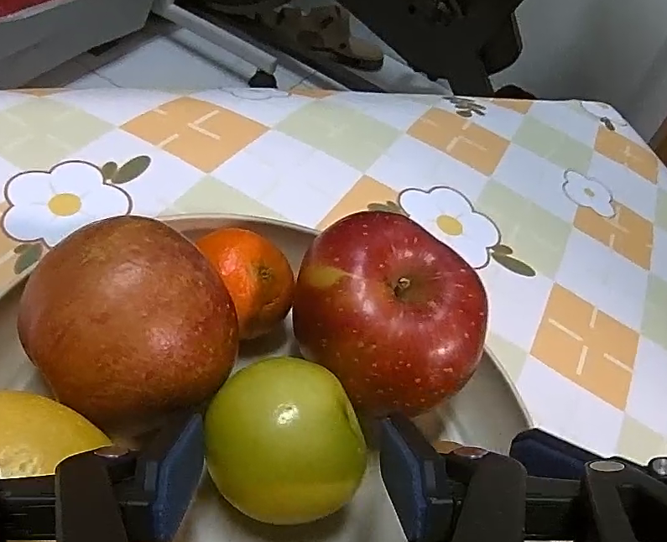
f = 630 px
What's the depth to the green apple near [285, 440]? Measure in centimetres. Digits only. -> 15.5
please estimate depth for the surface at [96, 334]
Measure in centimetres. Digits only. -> 15.1
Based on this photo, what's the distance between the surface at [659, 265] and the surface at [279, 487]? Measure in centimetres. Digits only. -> 29.0
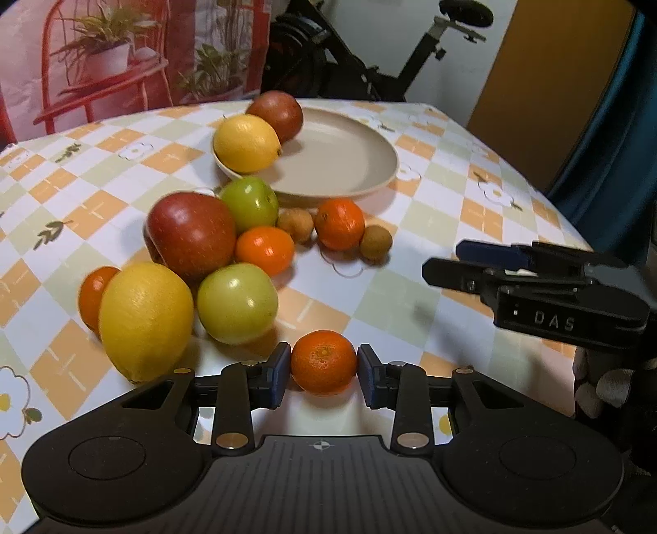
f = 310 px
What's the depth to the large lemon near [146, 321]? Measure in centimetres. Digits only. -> 12.9
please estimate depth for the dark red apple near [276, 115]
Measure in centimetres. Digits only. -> 27.6
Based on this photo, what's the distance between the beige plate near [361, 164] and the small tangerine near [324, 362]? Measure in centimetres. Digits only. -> 25.2
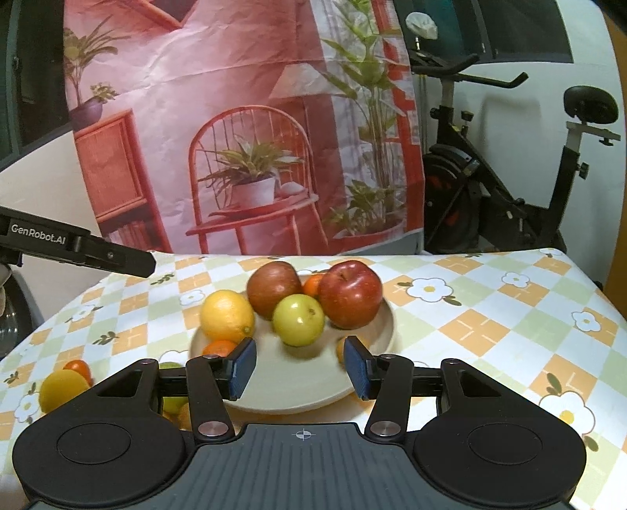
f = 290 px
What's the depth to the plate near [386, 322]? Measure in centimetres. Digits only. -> 26.0
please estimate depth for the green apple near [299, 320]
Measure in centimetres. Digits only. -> 25.3
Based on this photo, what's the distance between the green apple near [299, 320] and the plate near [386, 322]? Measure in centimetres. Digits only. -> 8.1
